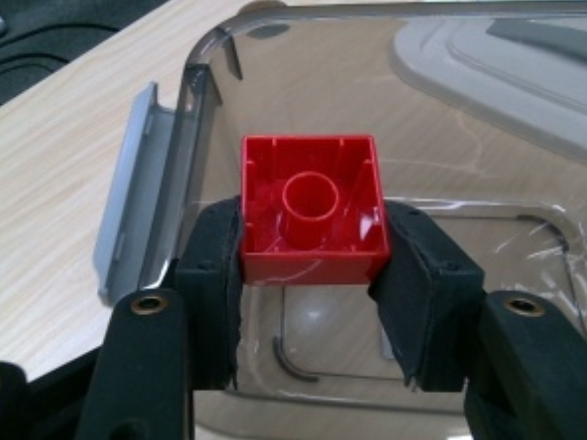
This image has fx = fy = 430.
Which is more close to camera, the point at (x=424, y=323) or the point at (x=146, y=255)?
The point at (x=424, y=323)
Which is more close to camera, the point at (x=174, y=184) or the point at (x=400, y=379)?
The point at (x=174, y=184)
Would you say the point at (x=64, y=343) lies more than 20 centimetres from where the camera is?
Yep
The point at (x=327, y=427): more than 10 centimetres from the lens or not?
Yep
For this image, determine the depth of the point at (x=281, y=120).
22.6 centimetres
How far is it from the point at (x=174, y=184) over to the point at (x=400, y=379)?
16.2 centimetres
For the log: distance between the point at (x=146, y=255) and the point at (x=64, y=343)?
15.6 centimetres
